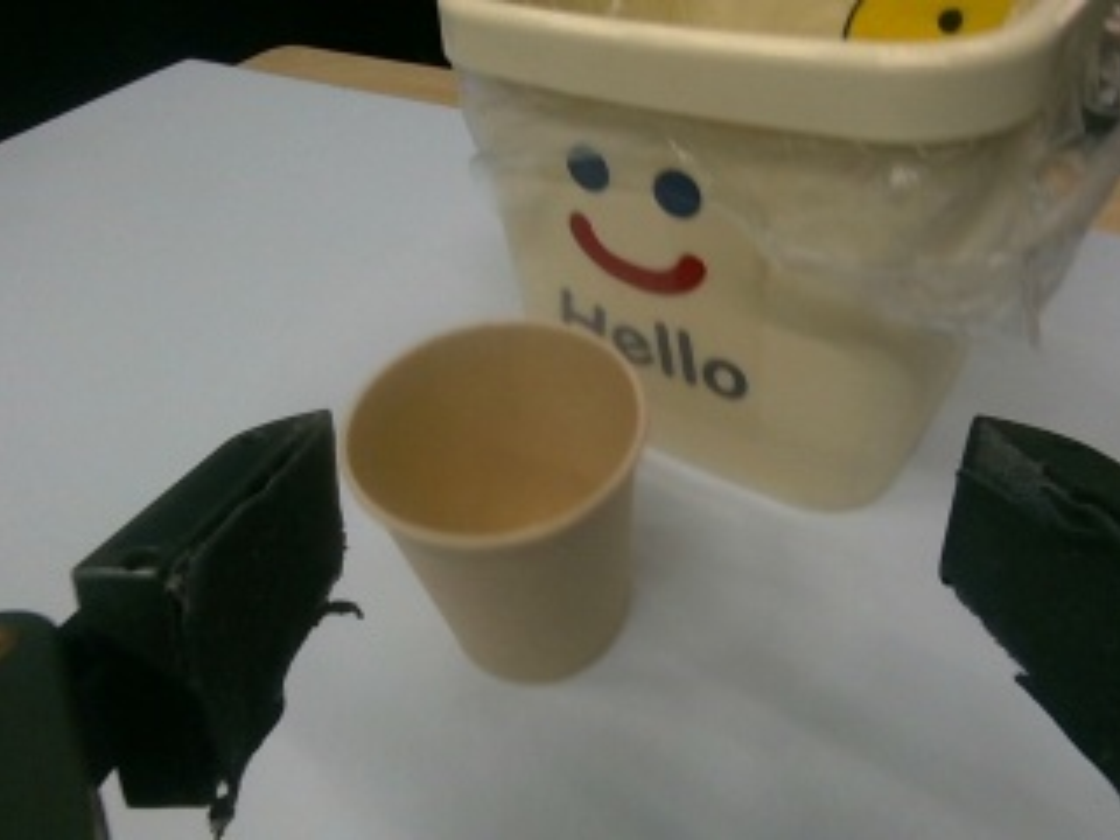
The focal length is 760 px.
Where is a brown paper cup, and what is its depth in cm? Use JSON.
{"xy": [498, 421], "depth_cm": 22.3}
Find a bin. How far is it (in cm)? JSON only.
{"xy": [799, 180], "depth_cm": 16.6}
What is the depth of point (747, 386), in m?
0.223
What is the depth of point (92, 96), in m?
0.698
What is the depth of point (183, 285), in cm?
39.2
